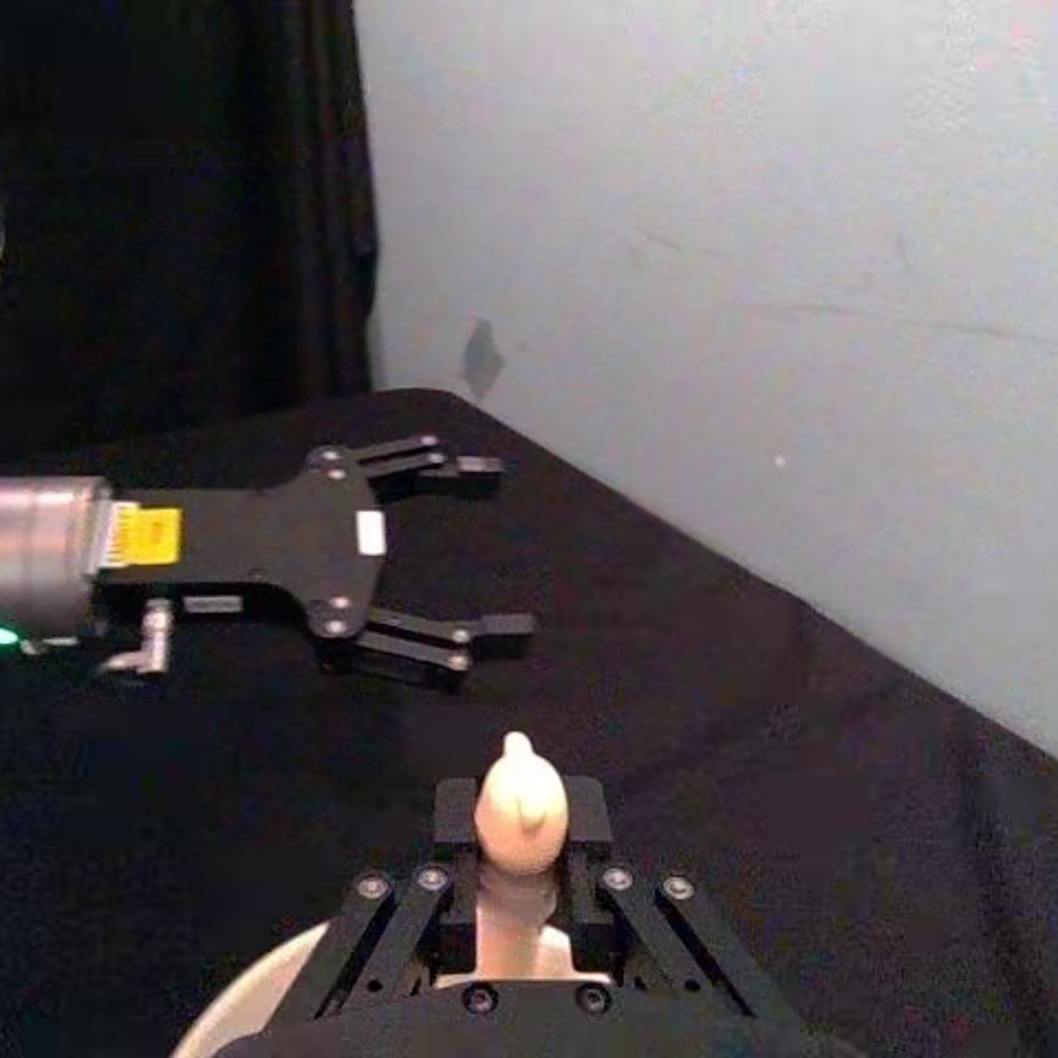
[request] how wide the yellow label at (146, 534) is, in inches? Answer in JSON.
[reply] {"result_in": 0.9}
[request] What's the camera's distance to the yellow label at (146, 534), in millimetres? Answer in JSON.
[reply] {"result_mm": 298}
